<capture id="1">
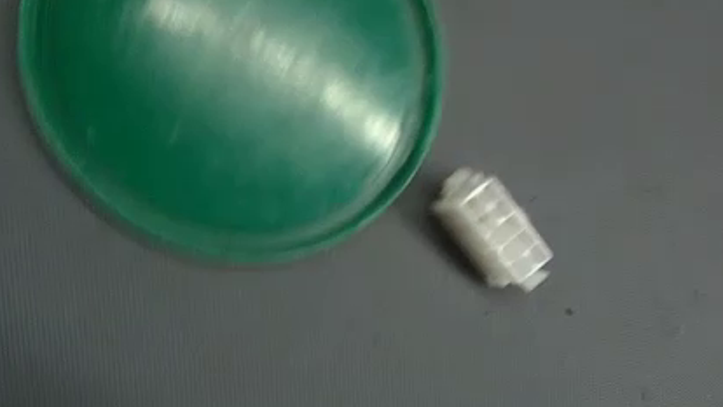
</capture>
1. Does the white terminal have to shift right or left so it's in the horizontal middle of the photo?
left
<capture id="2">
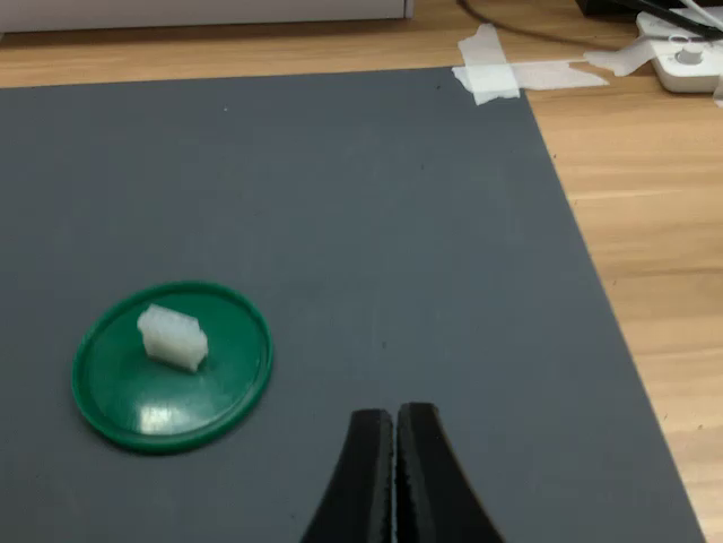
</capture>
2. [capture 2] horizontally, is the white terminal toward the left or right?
left
